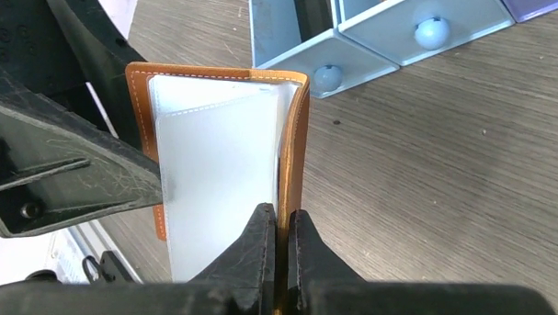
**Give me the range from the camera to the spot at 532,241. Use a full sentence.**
Seen from the camera, the spot at 532,241 lies at a depth of 211 millimeters.

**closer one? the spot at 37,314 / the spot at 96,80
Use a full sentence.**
Of the spot at 37,314 and the spot at 96,80, the camera is closer to the spot at 37,314.

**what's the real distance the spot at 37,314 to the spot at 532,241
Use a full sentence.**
From the spot at 37,314 to the spot at 532,241 it is 242 millimeters.

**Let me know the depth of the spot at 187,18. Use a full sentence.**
The spot at 187,18 appears at a camera distance of 480 millimeters.

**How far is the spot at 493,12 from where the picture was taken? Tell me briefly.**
The spot at 493,12 sits 217 millimeters from the camera.

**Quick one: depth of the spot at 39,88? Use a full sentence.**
The camera is separated from the spot at 39,88 by 192 millimeters.

